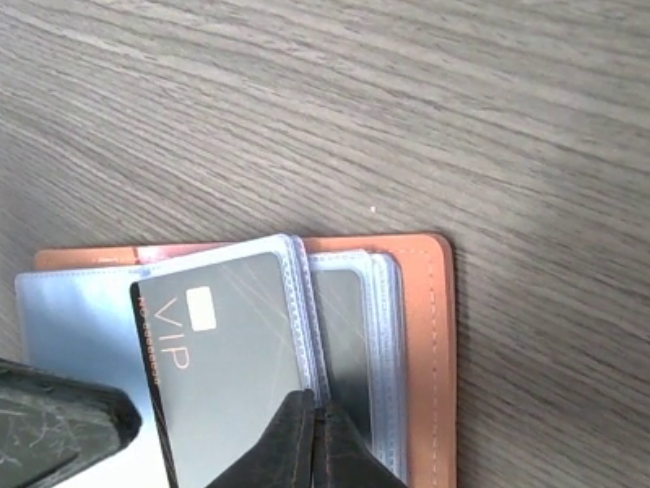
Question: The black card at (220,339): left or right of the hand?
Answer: Left

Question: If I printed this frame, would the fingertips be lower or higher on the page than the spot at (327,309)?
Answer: Lower

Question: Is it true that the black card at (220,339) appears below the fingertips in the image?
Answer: No

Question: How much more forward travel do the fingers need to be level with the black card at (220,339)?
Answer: 22 mm

